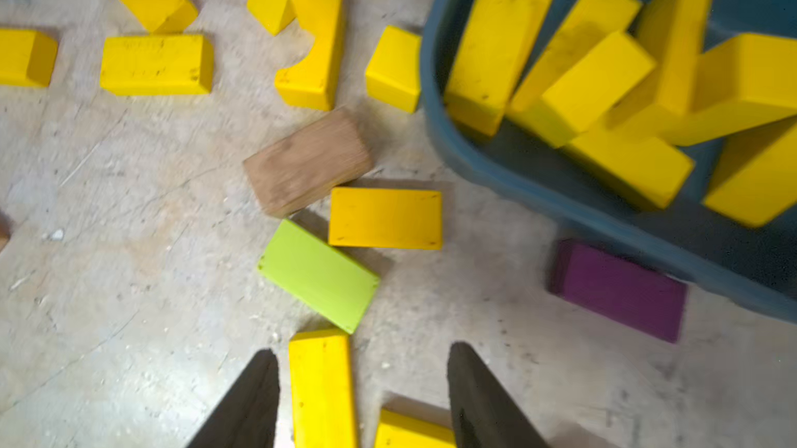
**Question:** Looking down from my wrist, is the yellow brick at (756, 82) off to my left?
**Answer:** No

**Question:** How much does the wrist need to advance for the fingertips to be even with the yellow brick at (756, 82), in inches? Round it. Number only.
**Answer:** 3

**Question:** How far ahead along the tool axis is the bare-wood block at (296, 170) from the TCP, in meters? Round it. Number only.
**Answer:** 0.09

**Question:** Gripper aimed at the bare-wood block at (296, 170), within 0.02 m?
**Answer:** No

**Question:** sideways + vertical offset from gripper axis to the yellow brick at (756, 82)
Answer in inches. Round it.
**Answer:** 6 right, 2 up

